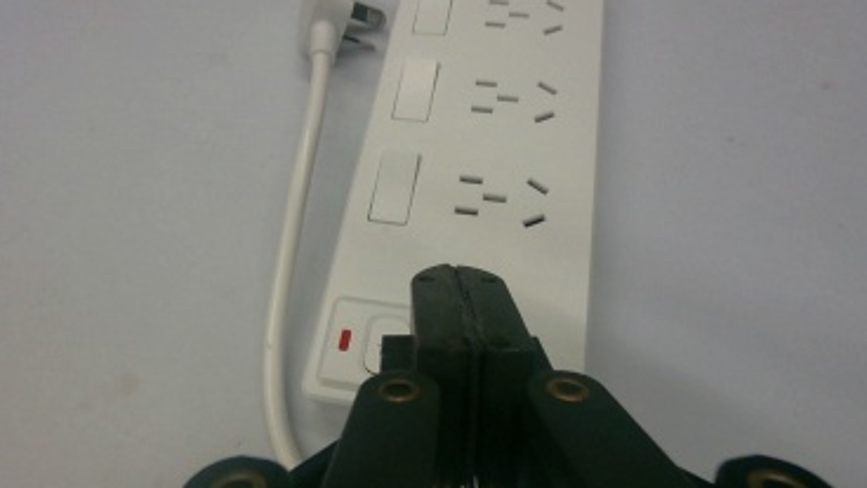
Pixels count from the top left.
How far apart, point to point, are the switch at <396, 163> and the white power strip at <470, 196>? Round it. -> ~3cm
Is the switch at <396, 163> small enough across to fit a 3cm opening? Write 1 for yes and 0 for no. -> 1
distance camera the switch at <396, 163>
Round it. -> ~18cm
